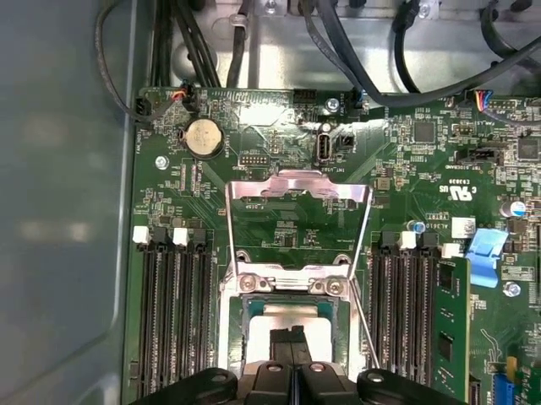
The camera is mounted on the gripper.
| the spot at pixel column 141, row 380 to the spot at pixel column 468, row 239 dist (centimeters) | 19 |
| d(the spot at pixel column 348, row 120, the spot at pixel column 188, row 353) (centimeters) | 16 |
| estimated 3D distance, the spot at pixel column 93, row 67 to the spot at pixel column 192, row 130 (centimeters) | 5 |
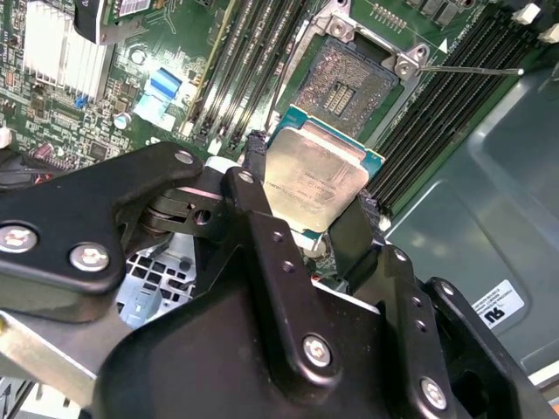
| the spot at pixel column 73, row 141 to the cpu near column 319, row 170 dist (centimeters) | 19 |
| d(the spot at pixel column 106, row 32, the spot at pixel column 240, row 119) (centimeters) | 10 |
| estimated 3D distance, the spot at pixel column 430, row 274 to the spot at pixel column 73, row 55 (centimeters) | 25 |
